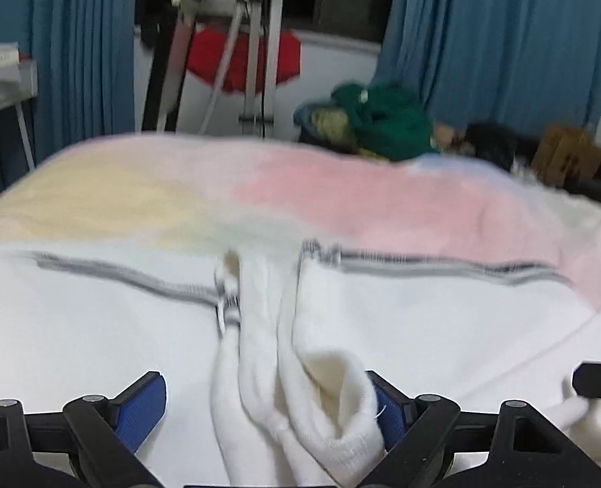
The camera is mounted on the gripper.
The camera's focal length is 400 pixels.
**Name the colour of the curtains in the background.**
Blue

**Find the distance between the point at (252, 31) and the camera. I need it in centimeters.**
119.6cm

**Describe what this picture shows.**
A white garment with grey zip-like strips lies in front of a pastel-coloured cloth surface, with black and blue gripper parts at the bottom edge and blue curtains and clutter in the background.

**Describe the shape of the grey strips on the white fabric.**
Long, thin and slightly curved

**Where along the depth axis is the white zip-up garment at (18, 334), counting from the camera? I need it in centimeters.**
17.2cm

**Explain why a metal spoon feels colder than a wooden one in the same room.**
Metal conducts heat away from your hand faster than wood does.

